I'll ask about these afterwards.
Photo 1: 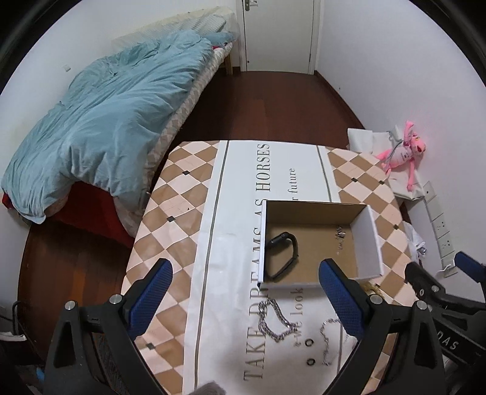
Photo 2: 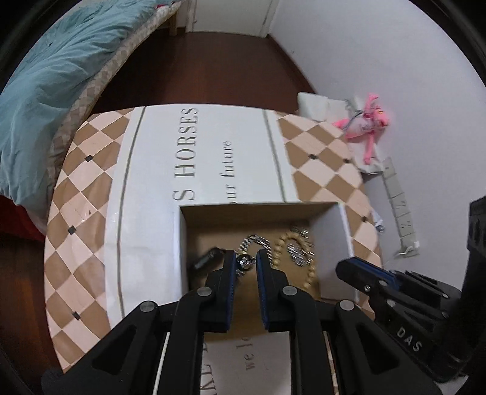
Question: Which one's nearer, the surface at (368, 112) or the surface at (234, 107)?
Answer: The surface at (234, 107).

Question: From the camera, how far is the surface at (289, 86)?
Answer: 1.155 m.

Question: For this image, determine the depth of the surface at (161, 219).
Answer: 0.217 m.

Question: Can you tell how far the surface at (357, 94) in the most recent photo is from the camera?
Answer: 0.707 m.

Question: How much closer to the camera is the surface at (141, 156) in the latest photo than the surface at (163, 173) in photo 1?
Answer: 0.167 m.

